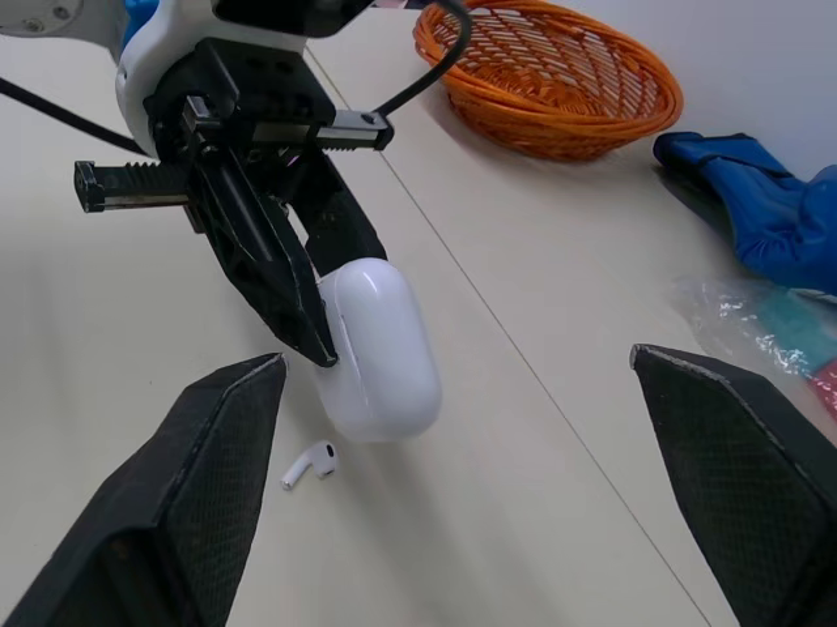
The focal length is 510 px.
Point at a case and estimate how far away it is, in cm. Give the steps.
Pixel: (381, 345)
Endpoints: (344, 266), (394, 439)
Size in pixels = √((394 − 344)² + (439 − 266)²) = 180 px
True size ≈ 4.8 cm
Distance = focal length × true size / size in pixels = 510 × 4.8 / 180 = 13.6 cm
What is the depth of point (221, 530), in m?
0.070
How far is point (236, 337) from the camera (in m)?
0.296
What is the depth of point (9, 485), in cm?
22.4
